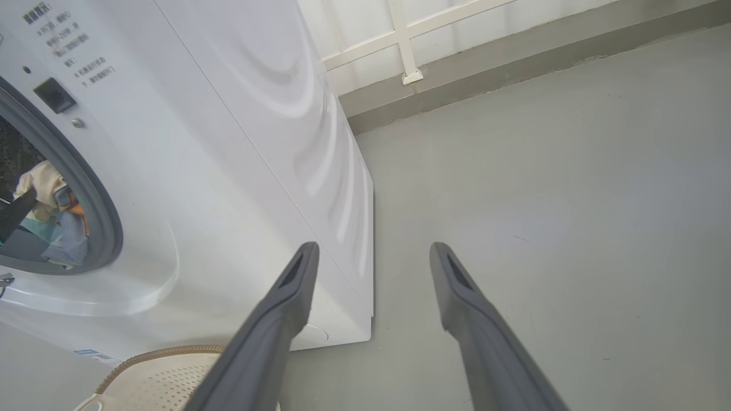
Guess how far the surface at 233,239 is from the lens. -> 25 centimetres.
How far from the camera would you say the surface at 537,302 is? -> 38 centimetres.
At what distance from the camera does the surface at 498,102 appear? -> 74 centimetres.
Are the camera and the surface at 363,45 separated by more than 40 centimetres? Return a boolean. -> True
